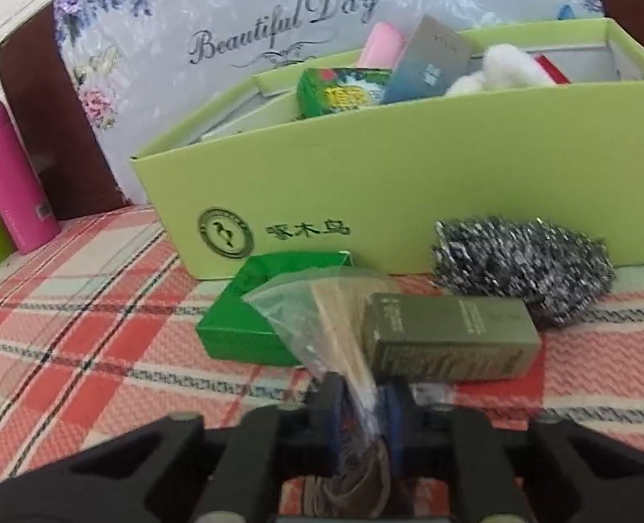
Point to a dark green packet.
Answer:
[256, 315]

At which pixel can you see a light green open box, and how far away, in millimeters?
(426, 172), 199 millimeters

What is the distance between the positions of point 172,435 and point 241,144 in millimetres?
167

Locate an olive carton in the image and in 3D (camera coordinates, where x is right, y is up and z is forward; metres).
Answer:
[452,335], at (0.036, -0.020, 0.129)

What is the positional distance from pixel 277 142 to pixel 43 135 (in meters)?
0.448

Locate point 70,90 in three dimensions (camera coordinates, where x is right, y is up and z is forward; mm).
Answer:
(-275, 184, 452)

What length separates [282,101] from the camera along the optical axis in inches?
10.57

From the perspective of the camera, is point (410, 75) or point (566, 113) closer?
point (566, 113)

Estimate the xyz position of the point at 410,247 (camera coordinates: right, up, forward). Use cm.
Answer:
(4.2, 0.7, 22.8)

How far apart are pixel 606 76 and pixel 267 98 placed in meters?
0.260

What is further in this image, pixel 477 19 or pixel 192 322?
pixel 477 19

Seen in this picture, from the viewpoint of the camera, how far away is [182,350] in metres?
0.246

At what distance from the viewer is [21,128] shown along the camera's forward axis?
525 millimetres

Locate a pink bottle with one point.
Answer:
(9, 172)

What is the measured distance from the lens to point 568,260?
0.168 metres

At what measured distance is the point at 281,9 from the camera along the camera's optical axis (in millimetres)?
335

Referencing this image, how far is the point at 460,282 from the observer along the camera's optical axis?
17.9cm

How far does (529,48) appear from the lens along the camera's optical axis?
280mm

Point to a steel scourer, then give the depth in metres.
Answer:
[523,256], 0.168 metres

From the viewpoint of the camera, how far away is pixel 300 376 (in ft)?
0.669

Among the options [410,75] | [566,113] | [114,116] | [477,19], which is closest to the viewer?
[566,113]

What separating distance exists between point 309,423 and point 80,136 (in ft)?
1.651
